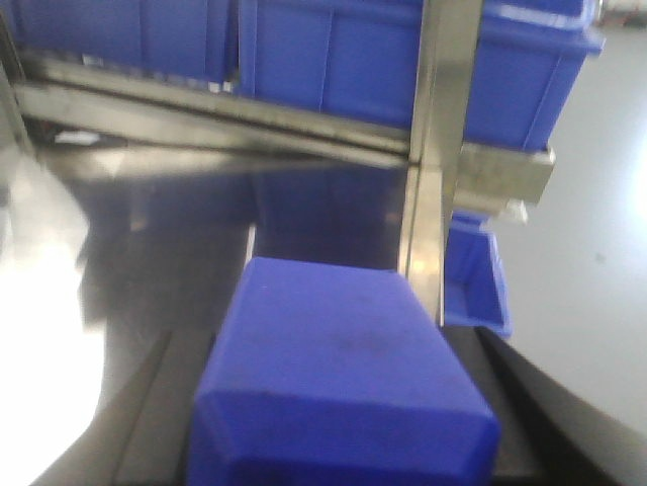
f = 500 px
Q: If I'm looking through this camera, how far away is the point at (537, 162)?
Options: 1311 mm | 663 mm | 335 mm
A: 663 mm
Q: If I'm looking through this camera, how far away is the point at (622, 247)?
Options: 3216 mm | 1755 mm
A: 1755 mm
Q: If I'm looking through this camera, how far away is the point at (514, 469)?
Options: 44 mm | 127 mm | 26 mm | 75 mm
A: 75 mm
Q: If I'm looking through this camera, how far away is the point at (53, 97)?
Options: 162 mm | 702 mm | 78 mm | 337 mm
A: 702 mm
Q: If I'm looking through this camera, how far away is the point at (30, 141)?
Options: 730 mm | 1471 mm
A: 730 mm
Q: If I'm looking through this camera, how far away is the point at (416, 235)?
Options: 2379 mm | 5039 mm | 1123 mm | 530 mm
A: 530 mm
